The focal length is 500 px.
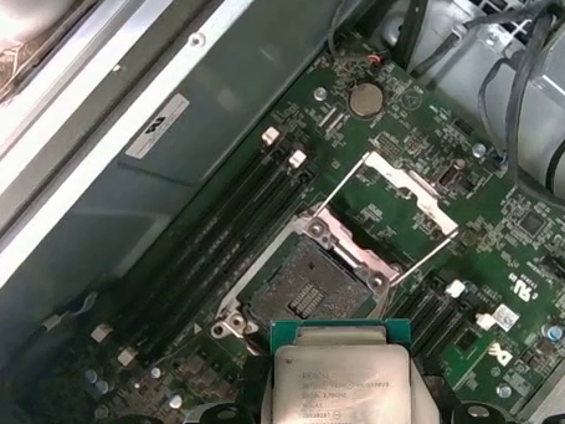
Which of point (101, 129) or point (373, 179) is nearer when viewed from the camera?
point (101, 129)

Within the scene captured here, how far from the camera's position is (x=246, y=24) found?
18.3cm

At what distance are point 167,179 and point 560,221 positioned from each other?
225mm

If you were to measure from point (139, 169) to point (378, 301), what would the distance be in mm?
156

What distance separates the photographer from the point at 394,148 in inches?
11.43

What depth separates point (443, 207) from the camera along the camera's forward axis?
0.943 feet

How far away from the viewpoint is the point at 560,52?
0.204 metres

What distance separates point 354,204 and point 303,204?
1.19 inches

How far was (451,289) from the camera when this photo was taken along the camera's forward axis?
0.269 metres

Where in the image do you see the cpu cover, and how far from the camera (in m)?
[397, 199], 0.290 m

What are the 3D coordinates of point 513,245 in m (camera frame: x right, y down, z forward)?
(0.136, 0.020, 0.284)

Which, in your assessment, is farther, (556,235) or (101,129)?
(556,235)

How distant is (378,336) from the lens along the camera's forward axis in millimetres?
162

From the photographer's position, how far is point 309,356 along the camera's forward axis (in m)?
0.155

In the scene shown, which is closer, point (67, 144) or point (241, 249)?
point (67, 144)

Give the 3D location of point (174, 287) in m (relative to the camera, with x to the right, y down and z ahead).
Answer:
(-0.064, 0.045, 0.299)

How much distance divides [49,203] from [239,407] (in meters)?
0.084

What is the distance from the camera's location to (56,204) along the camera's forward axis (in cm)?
15.1
